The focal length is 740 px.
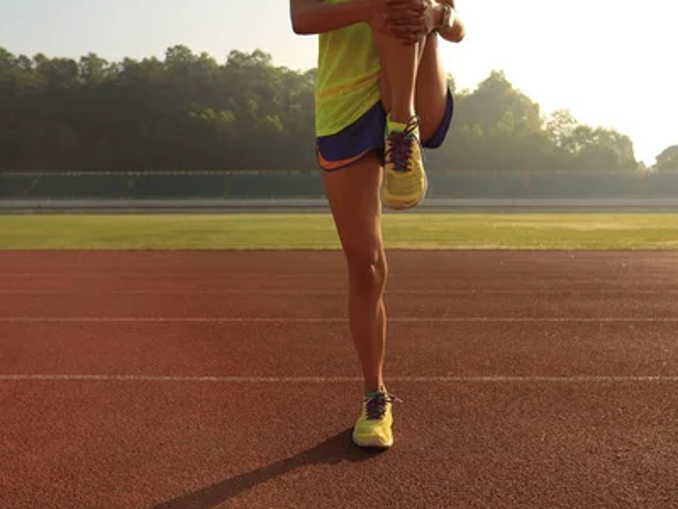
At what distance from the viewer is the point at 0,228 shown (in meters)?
25.3

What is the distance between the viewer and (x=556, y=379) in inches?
172

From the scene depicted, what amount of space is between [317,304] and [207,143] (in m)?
64.4

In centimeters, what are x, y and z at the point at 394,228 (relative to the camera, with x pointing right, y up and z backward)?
(183, 87, -2466)

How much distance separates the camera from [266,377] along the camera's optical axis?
4.51 metres

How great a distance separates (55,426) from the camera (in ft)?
11.5

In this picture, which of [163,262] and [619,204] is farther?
[619,204]

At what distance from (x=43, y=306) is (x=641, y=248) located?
454 inches

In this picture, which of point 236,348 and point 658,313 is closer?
point 236,348

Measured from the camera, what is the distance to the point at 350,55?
3095mm

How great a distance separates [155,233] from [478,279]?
45.9 feet

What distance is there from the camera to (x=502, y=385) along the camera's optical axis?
424cm

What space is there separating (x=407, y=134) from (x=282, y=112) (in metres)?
72.3

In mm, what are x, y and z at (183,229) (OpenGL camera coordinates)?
(-4932, 778, -23783)

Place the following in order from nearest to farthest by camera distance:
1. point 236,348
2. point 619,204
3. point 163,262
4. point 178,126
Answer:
point 236,348, point 163,262, point 619,204, point 178,126

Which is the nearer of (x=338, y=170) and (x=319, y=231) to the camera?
(x=338, y=170)

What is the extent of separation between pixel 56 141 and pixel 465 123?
41.3 meters

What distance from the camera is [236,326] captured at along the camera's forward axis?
21.1 ft

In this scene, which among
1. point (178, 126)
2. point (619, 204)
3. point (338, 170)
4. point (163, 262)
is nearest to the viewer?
point (338, 170)

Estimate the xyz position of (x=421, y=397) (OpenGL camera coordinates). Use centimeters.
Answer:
(45, -78, -402)

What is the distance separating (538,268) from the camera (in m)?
11.0

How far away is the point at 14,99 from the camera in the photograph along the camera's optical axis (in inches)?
3014

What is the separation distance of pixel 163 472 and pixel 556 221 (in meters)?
28.3
